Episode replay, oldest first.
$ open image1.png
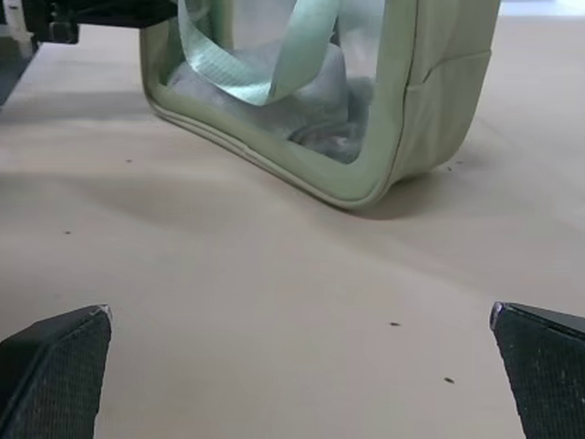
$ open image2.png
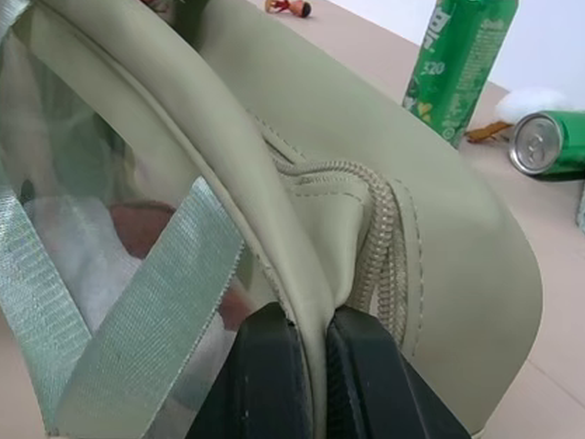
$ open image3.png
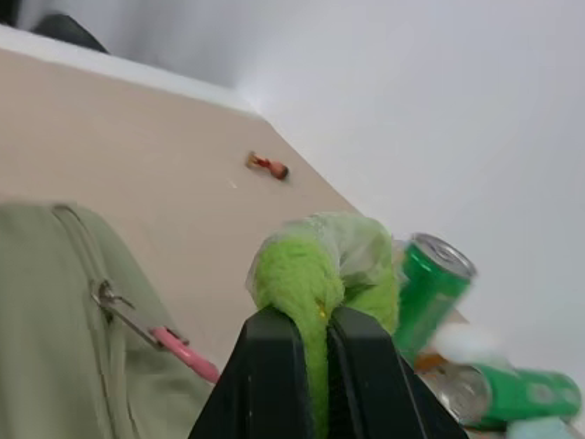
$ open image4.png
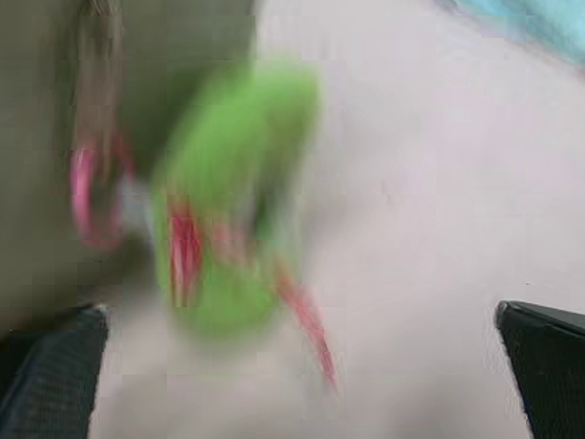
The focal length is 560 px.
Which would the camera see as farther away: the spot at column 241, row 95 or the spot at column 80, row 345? spot at column 241, row 95
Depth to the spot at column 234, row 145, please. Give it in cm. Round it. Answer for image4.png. 12
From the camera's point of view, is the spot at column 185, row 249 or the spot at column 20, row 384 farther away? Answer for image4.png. spot at column 185, row 249
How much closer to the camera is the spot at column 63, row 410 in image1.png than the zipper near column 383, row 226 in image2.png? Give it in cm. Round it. 3
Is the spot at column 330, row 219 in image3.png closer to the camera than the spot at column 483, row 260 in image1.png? yes
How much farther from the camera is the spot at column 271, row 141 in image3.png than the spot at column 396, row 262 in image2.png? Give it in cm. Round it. 80
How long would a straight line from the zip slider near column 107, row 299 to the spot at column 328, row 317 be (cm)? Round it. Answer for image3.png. 14
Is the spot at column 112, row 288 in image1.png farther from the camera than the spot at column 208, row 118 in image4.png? yes
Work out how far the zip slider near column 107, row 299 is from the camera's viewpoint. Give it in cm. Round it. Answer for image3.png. 20
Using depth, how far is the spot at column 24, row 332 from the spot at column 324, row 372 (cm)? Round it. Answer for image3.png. 12
